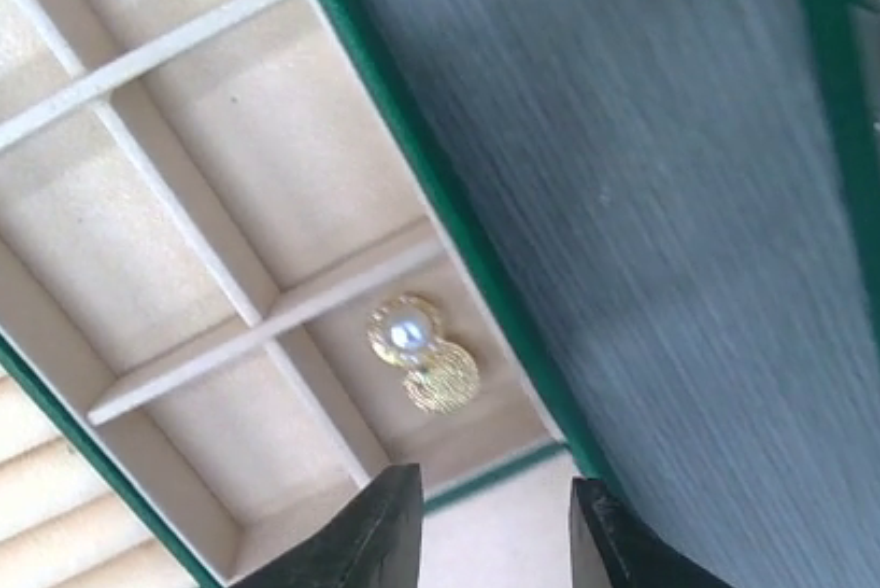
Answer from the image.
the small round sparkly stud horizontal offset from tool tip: 17 mm to the left.
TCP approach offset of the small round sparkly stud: 33 mm.
